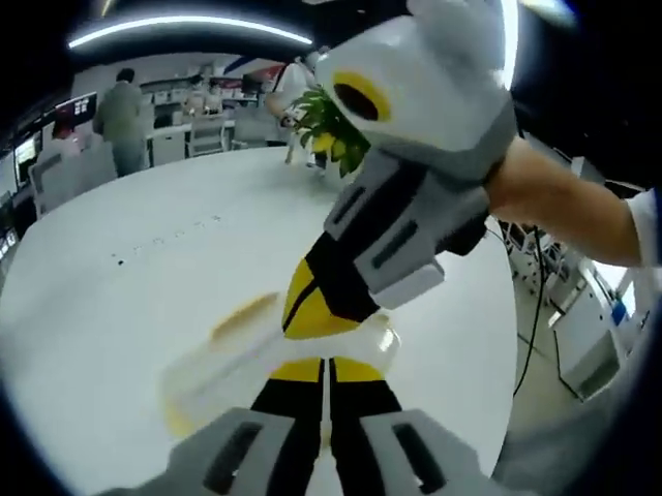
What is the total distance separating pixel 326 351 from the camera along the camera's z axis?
22.1 cm

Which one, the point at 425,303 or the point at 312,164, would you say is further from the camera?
the point at 312,164

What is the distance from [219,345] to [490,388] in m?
0.348

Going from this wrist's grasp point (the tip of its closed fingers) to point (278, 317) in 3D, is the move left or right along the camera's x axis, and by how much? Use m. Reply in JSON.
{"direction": "left", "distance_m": 0.053}

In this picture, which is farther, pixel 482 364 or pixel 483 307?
pixel 483 307

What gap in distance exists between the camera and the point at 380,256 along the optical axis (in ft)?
0.303

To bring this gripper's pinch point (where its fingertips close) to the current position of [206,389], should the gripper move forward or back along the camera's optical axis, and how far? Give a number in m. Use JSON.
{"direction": "forward", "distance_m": 0.031}

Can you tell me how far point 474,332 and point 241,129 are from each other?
223.2 centimetres

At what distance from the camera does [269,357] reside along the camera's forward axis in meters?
0.203

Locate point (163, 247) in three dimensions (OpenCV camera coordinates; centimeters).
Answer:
(-27.0, -1.5, 28.9)

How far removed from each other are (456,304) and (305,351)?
0.269m

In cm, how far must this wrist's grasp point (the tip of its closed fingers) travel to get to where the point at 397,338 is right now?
16.5

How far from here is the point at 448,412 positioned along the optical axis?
0.556 ft

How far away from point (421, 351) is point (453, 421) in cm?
10.4

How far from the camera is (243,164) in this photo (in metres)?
0.700

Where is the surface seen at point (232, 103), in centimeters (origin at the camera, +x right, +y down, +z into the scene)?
(-214.0, -348.1, 371.5)

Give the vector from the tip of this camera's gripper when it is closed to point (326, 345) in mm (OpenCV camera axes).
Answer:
(3, 48, 104)

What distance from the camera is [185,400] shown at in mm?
138

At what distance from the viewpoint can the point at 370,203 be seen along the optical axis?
11.6 centimetres

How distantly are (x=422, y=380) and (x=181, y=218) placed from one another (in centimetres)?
48.6

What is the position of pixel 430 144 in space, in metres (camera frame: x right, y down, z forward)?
(0.036, -0.039, 0.062)

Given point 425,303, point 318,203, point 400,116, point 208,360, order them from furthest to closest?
1. point 318,203
2. point 425,303
3. point 208,360
4. point 400,116

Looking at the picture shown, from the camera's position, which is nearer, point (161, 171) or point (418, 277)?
point (418, 277)

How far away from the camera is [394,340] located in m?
0.248

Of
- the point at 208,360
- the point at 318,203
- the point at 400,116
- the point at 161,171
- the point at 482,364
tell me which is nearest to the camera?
the point at 400,116

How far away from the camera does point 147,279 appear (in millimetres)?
232

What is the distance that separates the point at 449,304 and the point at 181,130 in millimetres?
2929
